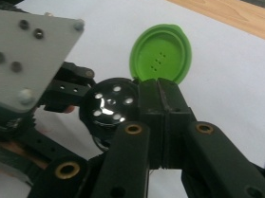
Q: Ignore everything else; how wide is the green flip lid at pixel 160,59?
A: 37 mm
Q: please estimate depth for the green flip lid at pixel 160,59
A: 124 mm
